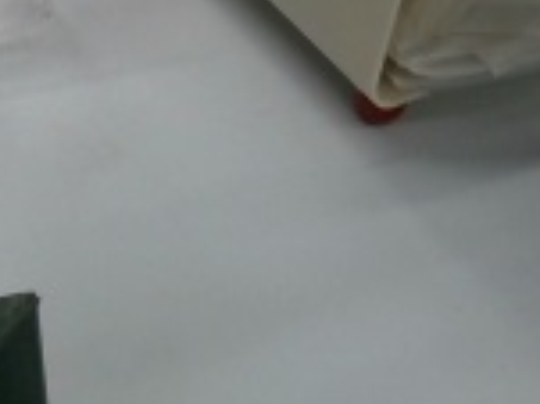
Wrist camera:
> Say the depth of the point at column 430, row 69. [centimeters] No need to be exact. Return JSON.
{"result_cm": 23}
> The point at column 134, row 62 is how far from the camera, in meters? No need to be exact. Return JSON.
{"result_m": 0.26}
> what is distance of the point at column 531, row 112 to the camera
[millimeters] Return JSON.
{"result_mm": 274}
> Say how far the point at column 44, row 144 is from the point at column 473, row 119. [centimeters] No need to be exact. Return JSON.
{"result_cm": 14}
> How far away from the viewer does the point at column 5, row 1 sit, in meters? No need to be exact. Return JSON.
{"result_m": 0.25}
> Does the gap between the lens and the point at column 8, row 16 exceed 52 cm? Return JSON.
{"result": false}
